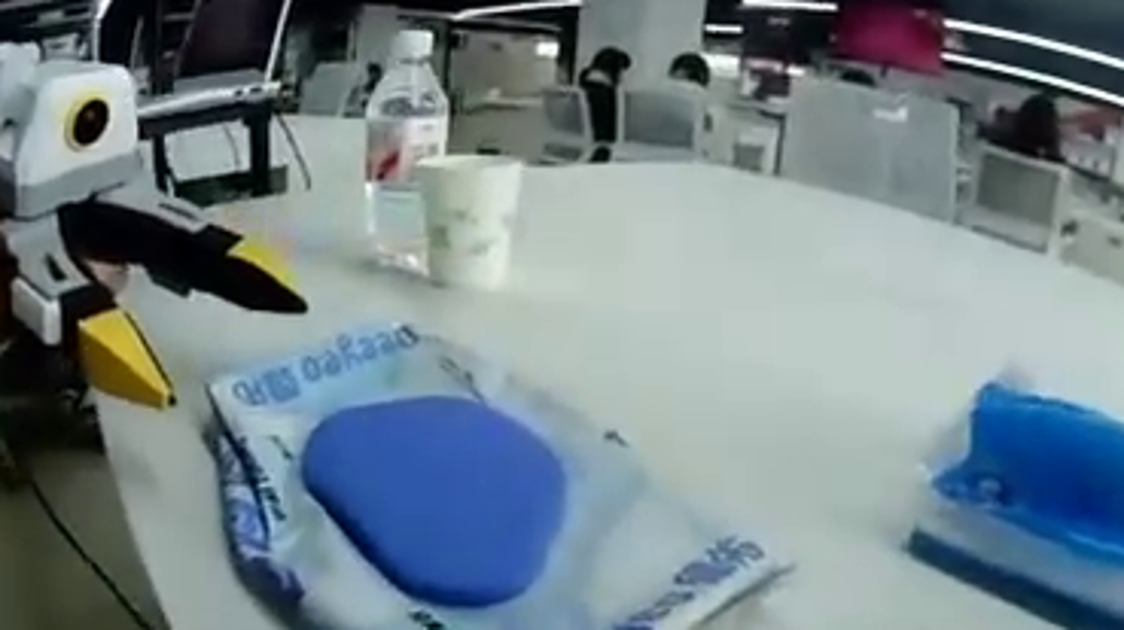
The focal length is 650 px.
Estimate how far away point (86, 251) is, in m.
0.25
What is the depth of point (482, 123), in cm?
465.7
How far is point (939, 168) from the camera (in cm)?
141.4
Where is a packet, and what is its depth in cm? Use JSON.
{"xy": [461, 506], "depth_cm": 19.7}
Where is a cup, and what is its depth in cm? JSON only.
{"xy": [467, 217], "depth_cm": 40.4}
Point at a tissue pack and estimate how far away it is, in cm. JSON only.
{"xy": [1085, 491], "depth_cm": 17.9}
